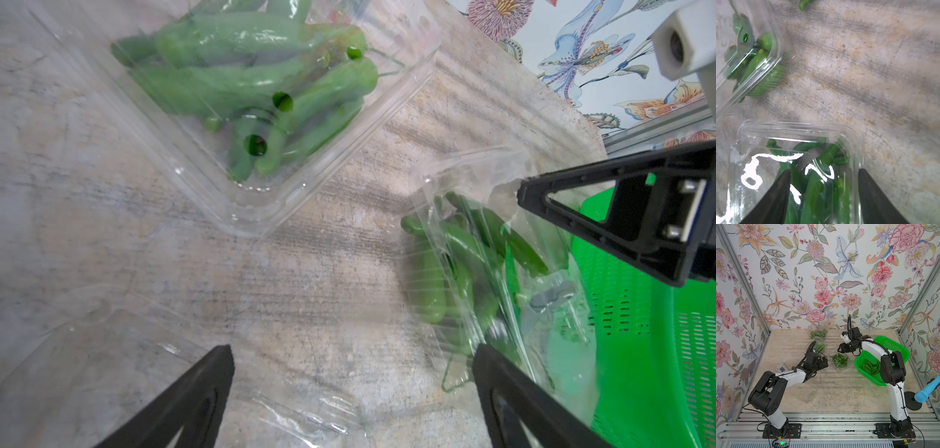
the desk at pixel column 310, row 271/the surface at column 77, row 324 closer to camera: surface at column 77, row 324
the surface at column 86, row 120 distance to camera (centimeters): 12.4
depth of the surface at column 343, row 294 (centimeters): 16.9
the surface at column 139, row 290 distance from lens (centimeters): 11.9
